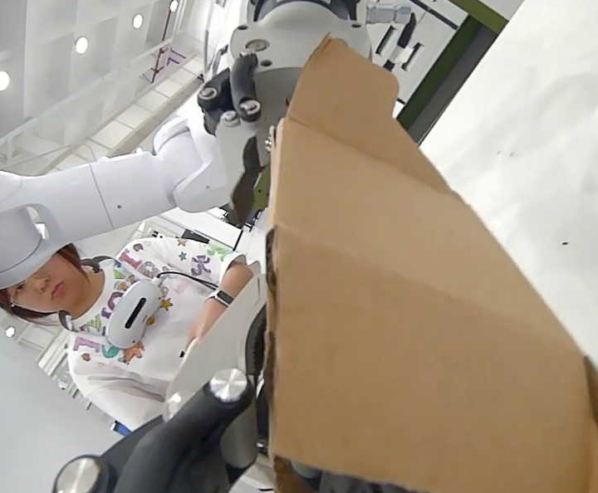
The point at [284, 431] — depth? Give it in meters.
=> The range from the camera to the point at [284, 431] is 0.059 m.
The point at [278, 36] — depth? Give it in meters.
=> The range from the camera to the point at [278, 36] is 0.201 m.
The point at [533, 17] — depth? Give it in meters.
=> The range from the camera to the point at [533, 17] is 0.425 m.
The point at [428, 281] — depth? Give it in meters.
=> The range from the camera to the point at [428, 281] is 0.085 m.
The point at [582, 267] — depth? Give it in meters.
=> The range from the camera to the point at [582, 267] is 0.249 m.
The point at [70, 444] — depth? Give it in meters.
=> The range from the camera to the point at [70, 444] is 0.369 m.
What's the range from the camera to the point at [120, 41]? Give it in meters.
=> The camera depth at the point at [120, 41] is 5.761 m.
